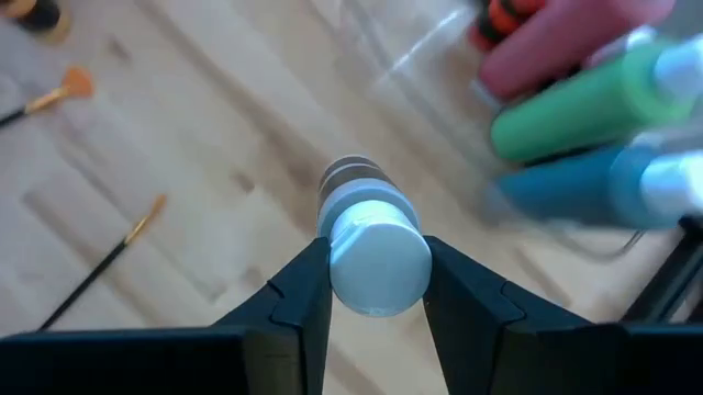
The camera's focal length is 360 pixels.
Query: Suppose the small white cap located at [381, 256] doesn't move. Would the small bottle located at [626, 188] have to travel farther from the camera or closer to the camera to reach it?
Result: closer
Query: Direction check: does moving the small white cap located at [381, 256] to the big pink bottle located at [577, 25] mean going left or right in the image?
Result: right
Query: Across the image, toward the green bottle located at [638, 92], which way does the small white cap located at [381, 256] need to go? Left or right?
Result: right
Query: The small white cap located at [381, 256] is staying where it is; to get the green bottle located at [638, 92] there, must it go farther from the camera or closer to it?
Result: closer
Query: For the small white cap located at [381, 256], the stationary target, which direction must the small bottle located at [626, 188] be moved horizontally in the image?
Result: left
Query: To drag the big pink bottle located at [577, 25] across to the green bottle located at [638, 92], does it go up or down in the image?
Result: down
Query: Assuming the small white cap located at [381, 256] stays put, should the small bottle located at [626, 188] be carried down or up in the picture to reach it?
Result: down
